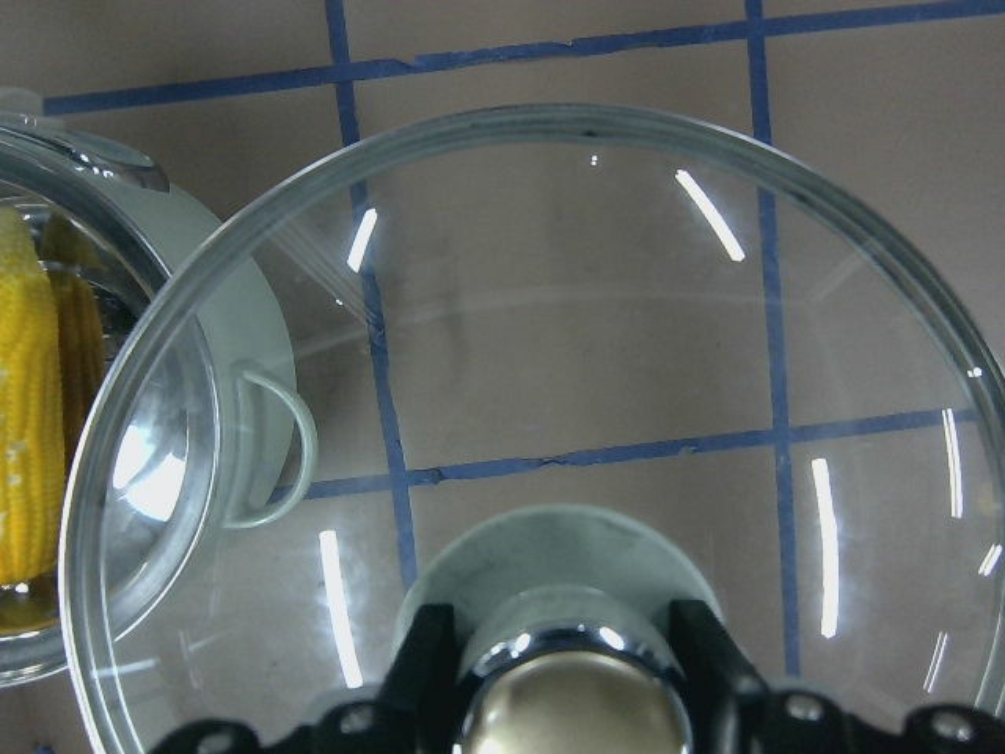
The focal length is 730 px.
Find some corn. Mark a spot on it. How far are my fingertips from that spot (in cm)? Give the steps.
Where the fingertips would meet: pixel (561, 645), depth ≈ 16.0 cm
Corn: pixel (33, 467), depth ≈ 33.2 cm
Ahead = object depth - fingertip depth = 33.2 - 16.0 = 17.2 cm
Right of the fingertips ≈ -23.1 cm
Down from the fingertips ≈ -1.6 cm
Total distance = √(ahead² + right² + down²) = √(17.2² + (-23.1)² + (-1.6)²) = 28.8 cm
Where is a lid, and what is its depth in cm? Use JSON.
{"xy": [619, 310], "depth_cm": 43.0}
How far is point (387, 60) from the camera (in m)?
0.408
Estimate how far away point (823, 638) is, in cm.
46.0
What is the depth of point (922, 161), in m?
0.424
